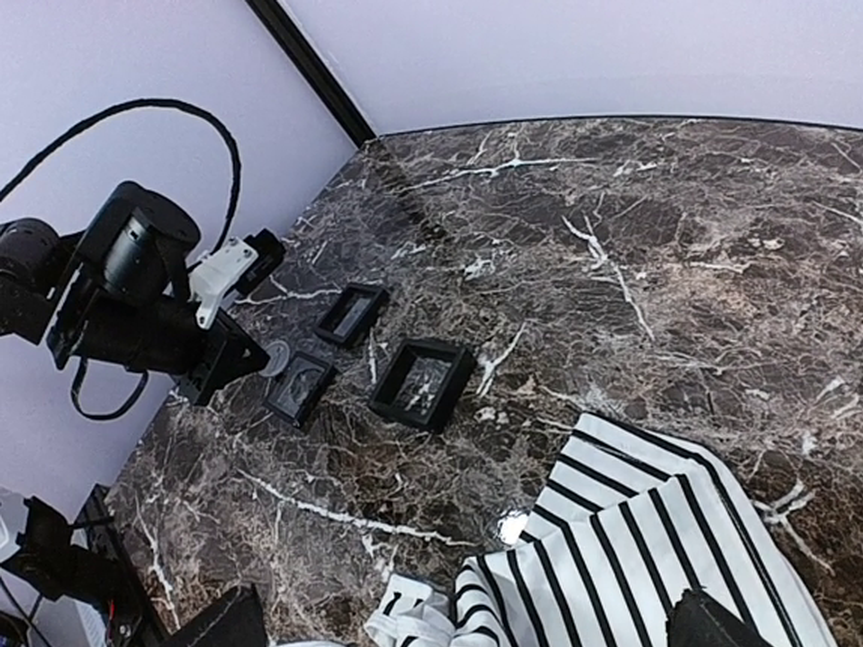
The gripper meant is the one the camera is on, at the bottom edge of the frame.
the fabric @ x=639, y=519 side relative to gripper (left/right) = right
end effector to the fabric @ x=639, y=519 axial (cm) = 14
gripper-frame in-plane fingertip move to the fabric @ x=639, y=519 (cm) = right: 10, down: 11
